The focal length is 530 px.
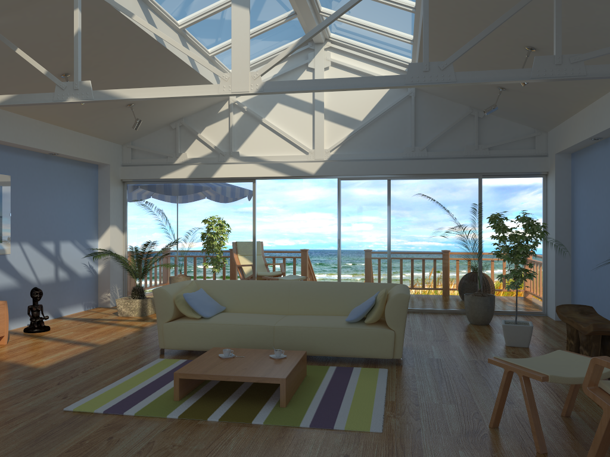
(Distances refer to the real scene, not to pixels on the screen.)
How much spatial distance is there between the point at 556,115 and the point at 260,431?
211 inches

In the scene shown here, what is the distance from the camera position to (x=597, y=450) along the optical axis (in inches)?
98.6

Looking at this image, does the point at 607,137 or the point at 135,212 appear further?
the point at 135,212

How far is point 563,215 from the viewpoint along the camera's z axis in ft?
22.8

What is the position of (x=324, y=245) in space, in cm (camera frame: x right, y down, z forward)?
(53, 47, 1452)

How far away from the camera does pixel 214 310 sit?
17.0 ft

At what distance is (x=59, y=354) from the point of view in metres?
5.10

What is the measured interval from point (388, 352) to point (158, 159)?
528 centimetres

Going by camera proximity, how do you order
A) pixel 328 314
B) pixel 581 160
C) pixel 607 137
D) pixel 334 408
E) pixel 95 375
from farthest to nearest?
pixel 581 160
pixel 607 137
pixel 328 314
pixel 95 375
pixel 334 408

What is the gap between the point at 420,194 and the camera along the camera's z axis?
7648 millimetres

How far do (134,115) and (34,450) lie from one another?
546 centimetres

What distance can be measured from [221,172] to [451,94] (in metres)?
3.54

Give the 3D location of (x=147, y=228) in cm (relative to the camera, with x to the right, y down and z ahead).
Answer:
(-252, 0, 846)

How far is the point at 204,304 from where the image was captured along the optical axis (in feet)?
16.9

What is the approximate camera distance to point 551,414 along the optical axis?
3452mm

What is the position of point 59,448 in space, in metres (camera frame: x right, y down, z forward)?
(-1.35, 1.22, 2.91)

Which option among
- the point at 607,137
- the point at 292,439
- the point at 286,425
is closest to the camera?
the point at 292,439

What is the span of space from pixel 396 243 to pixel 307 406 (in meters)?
4.45

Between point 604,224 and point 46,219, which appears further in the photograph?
point 46,219

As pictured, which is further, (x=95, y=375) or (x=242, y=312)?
(x=242, y=312)

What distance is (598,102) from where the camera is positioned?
5.45m

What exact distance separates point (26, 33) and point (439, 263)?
18.8 feet

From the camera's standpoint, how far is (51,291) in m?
7.06
